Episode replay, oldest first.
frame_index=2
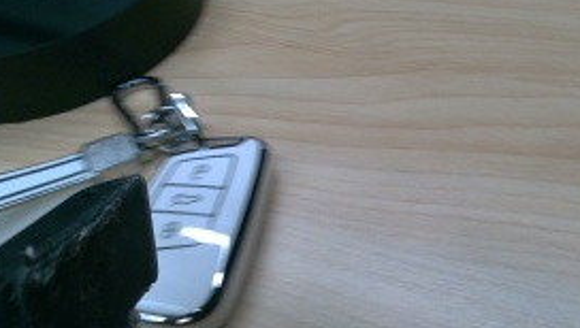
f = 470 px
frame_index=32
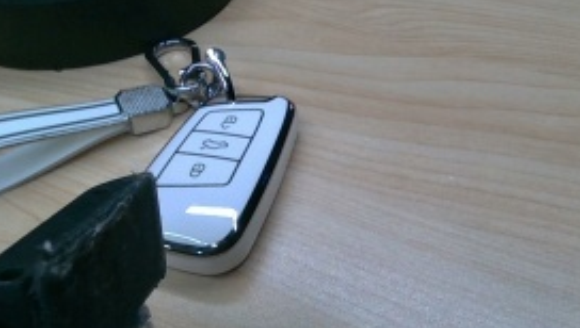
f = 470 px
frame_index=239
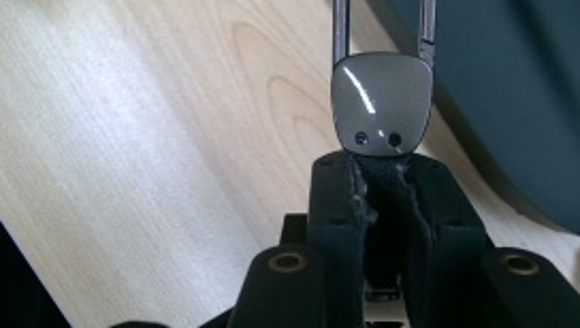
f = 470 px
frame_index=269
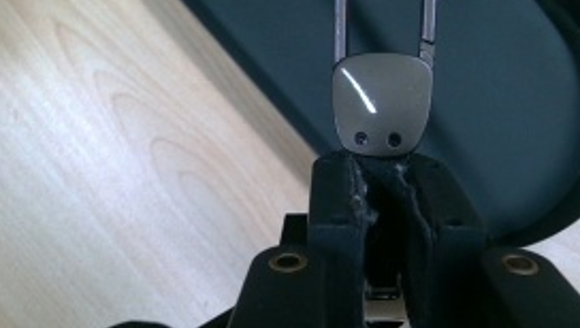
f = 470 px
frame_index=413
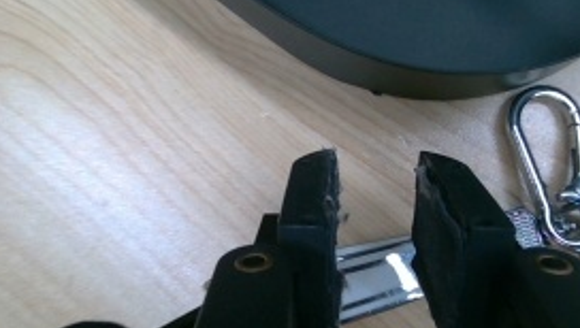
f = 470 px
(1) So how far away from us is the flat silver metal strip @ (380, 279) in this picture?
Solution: roughly 4.2 inches
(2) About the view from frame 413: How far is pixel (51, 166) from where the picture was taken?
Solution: roughly 5.6 inches
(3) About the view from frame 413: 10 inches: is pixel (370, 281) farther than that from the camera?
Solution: no
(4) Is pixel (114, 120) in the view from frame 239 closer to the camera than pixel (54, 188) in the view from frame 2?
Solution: no
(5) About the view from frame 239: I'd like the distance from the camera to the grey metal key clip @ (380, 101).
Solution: roughly 4.0 inches
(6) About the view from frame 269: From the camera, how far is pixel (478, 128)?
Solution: roughly 9.1 inches
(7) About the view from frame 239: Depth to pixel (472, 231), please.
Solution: roughly 2.9 inches
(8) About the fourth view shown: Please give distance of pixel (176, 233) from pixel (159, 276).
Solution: roughly 0.9 inches
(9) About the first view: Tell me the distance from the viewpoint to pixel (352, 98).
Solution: roughly 7.2 inches
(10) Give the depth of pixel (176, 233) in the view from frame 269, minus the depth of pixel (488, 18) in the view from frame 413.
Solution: 4.2 inches
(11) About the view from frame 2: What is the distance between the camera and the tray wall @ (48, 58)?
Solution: roughly 7.0 inches
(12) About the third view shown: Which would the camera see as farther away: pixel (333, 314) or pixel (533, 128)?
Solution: pixel (533, 128)
